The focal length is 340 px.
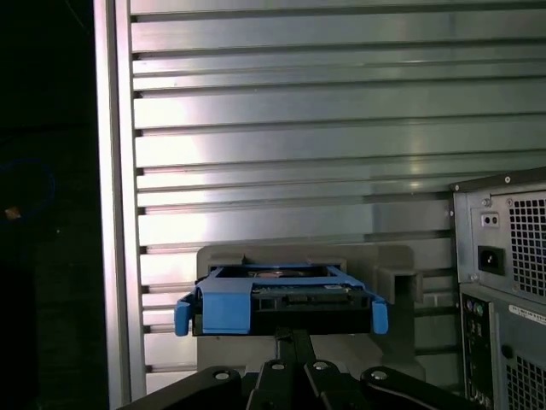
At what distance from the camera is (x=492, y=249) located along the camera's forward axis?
0.302 m

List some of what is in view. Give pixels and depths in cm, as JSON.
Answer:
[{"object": "disk", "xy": [281, 306], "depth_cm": 18.8}]

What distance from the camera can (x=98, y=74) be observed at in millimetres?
342

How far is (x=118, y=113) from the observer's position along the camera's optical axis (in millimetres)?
347

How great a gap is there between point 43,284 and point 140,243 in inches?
40.93

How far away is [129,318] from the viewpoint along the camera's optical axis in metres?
0.338

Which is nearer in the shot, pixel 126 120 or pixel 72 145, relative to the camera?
pixel 126 120

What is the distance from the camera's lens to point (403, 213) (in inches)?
13.69

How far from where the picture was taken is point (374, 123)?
1.148ft

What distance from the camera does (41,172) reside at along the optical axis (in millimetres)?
1143

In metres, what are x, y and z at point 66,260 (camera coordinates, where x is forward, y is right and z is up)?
(1.132, -0.702, -0.175)

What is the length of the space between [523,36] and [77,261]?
126.3 centimetres

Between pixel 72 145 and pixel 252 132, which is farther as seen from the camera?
pixel 72 145

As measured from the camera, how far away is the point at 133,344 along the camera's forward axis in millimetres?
337

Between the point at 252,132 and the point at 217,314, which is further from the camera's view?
the point at 252,132

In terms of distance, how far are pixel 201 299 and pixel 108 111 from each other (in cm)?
24.8

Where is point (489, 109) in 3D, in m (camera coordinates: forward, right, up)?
(0.354, 0.229, 0.105)

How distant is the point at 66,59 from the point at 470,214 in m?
1.336
